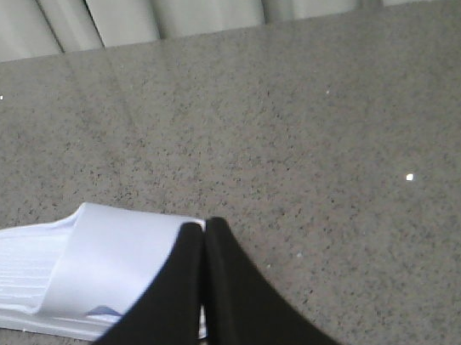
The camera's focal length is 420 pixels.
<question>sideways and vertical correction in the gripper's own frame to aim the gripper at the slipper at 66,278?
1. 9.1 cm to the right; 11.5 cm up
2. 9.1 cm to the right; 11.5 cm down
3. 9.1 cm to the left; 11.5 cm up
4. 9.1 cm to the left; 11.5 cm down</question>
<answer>4. 9.1 cm to the left; 11.5 cm down</answer>
